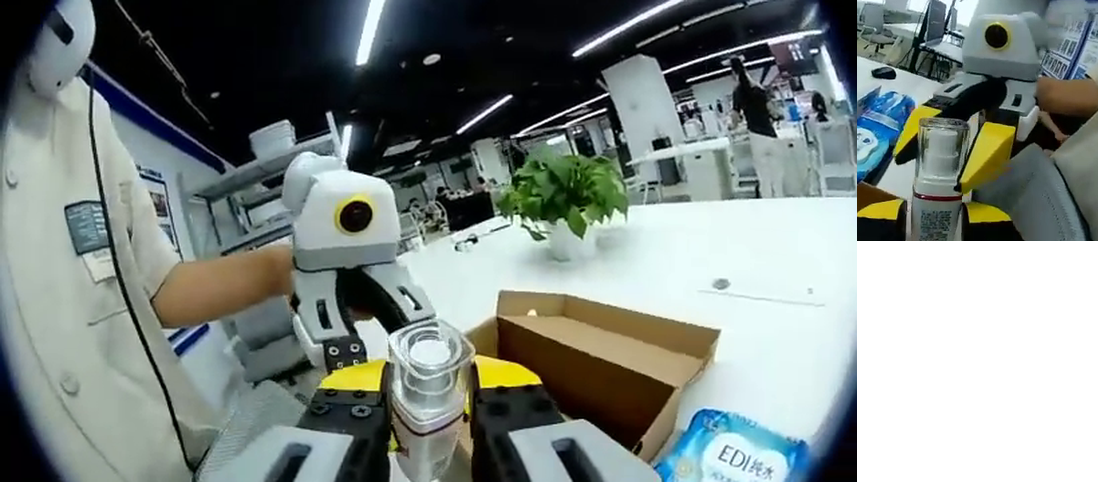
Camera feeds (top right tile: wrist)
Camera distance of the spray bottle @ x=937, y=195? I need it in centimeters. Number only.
9.4
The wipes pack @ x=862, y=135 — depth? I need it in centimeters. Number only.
32.1
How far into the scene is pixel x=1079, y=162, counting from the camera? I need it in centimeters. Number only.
26.0
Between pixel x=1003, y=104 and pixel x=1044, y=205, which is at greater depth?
pixel x=1044, y=205
